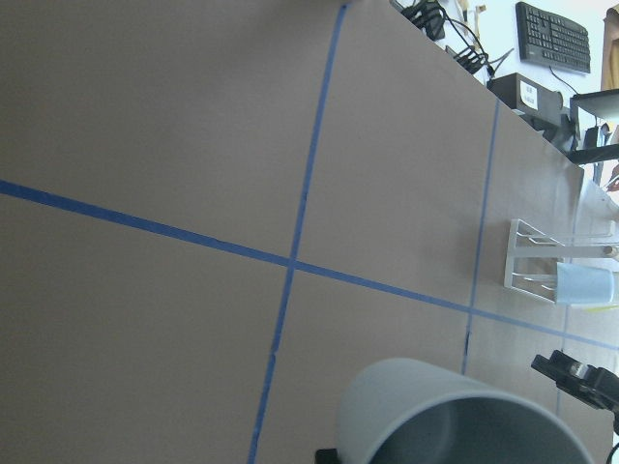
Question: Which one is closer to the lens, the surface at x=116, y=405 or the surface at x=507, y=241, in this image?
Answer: The surface at x=116, y=405

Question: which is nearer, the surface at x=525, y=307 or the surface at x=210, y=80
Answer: The surface at x=210, y=80

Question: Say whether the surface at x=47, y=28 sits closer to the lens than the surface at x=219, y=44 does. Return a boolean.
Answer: True

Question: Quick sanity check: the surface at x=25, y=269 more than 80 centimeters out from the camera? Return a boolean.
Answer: False

